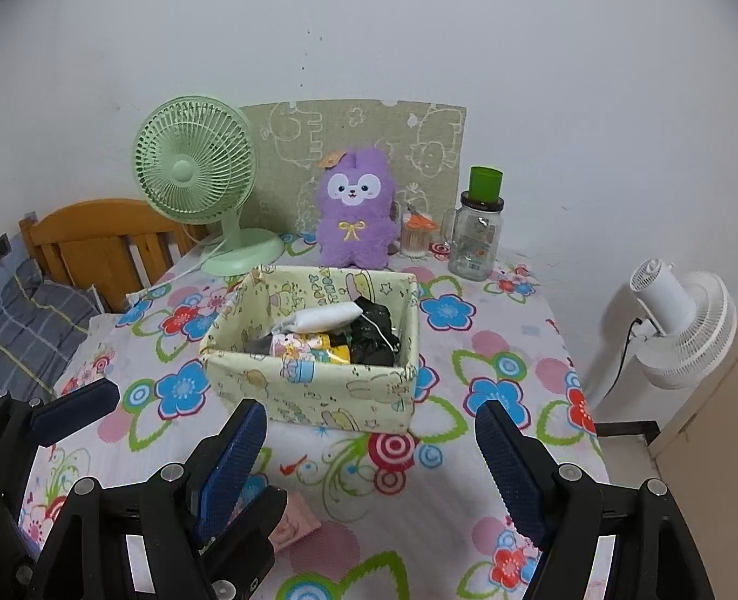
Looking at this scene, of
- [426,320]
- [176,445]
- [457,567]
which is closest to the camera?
[457,567]

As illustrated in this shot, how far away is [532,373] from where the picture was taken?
38.0 cm

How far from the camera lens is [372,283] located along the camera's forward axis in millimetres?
386

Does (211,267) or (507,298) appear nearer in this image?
(507,298)

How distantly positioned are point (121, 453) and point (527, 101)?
0.813 metres

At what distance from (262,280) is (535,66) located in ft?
1.937

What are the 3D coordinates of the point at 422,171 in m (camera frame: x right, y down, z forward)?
(0.102, -0.247, 0.600)

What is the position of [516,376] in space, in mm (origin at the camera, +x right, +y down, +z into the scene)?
(184, 93, 378)

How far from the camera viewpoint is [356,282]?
38.8 cm

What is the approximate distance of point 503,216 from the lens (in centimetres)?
62.4

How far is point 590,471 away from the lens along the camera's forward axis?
26.0 centimetres

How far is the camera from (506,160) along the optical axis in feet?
1.833

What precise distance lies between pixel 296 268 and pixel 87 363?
1.219ft

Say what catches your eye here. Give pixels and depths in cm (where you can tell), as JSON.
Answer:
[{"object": "purple plush", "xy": [354, 207], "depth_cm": 54.3}, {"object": "yellow fabric box", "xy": [319, 385], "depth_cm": 27.0}, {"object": "green fan", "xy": [195, 174], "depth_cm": 41.6}, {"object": "white pouch", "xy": [327, 317], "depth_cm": 32.2}, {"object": "white fan", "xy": [681, 320]}, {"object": "black bag", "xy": [373, 336], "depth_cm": 33.8}]

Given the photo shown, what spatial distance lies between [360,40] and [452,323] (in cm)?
51.8

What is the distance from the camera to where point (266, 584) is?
0.608 ft

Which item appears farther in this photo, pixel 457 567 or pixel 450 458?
pixel 450 458

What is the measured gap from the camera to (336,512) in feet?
0.810
